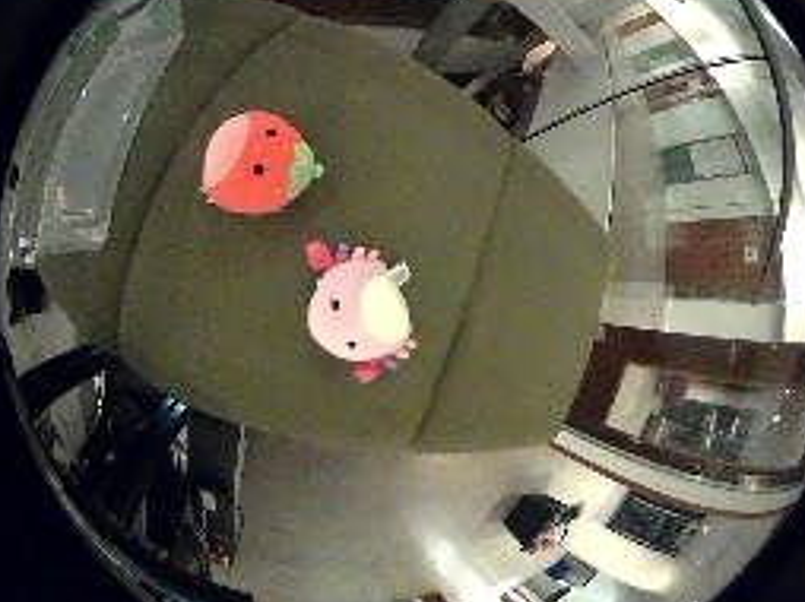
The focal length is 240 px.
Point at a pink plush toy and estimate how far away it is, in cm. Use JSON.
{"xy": [359, 315], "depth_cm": 25.2}
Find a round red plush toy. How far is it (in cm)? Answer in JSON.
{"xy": [261, 166], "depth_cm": 20.5}
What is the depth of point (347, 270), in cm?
26.5
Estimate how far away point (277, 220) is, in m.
0.29
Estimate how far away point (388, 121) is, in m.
0.36
